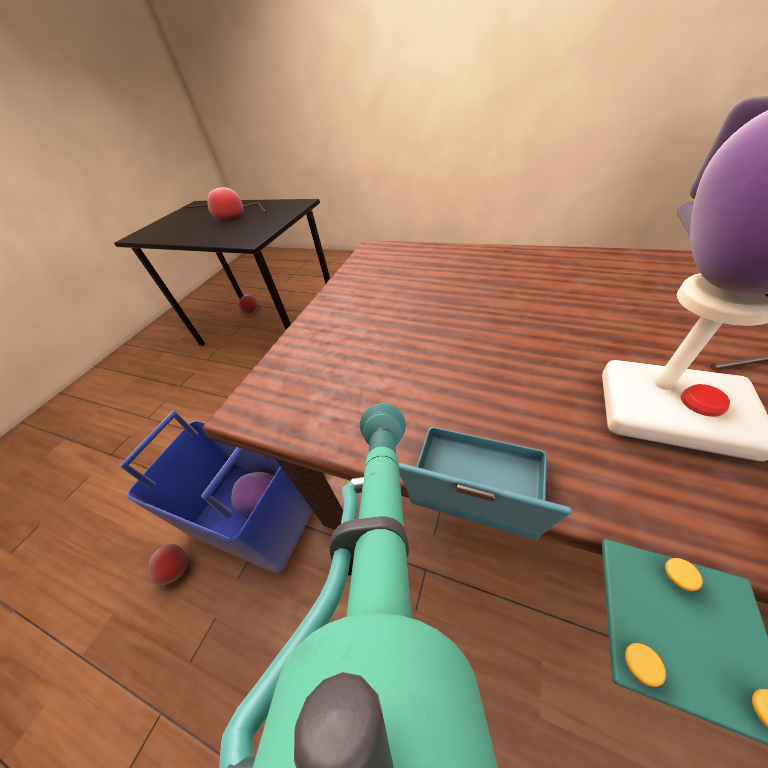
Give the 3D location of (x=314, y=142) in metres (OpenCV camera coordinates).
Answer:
(-0.513, -1.782, 2.367)

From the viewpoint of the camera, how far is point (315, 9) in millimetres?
1856

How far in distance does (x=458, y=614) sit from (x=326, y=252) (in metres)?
2.84

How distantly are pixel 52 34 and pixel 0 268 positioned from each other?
129.6 cm

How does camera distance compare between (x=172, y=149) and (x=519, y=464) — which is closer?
(x=519, y=464)

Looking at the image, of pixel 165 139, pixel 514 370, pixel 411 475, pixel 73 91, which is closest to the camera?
pixel 411 475

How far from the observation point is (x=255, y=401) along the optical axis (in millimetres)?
738

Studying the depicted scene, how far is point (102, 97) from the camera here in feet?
6.46

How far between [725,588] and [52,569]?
1985 millimetres

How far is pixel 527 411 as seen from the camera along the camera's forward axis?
2.060ft

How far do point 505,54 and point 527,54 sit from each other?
11.3 centimetres

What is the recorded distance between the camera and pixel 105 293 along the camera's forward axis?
215.9 cm

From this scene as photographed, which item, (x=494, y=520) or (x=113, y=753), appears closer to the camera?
(x=494, y=520)

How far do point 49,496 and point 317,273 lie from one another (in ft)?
6.97

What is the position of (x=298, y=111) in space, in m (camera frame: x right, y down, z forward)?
(-0.602, -1.918, 2.258)

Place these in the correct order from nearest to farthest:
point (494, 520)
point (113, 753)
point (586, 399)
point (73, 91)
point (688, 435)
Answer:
point (494, 520) < point (688, 435) < point (586, 399) < point (113, 753) < point (73, 91)

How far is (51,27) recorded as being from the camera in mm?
1722

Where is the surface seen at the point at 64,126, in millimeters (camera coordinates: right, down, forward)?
(-1827, -1472, 1834)

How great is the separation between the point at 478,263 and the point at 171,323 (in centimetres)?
236.0

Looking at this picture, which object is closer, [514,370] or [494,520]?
[494,520]

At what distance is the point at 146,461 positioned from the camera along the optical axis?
1.56 m

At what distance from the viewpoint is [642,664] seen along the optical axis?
1.142ft

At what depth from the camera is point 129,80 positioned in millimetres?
2082
